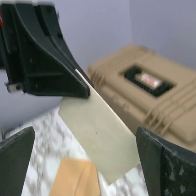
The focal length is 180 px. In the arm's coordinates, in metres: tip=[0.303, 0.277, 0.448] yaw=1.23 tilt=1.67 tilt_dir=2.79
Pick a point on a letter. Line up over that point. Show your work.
Letter: at (101, 131)
Where the gripper would land: (98, 169)
Error right in the picture ≈ 0.010 m
Error up in the picture ≈ 0.024 m
Picture right, in the arm's axes = (cos(yaw), sin(yaw)) = (cos(1.23), sin(1.23)) = (0.334, 0.942)
Picture up, in the arm's axes = (-sin(yaw), cos(yaw)) = (-0.942, 0.334)
Move = error right × picture right + error up × picture up = 0.010 × (0.334, 0.942) + 0.024 × (-0.942, 0.334) = (-0.019, 0.017) m
Target = tip + move = (0.303, 0.277) + (-0.019, 0.017) = (0.284, 0.294) m
Length of the move = √((-0.019)² + 0.017²) = 0.025 m
Lined up before moving (within 0.02 m)? 0.025 ≥ 0.02, so no
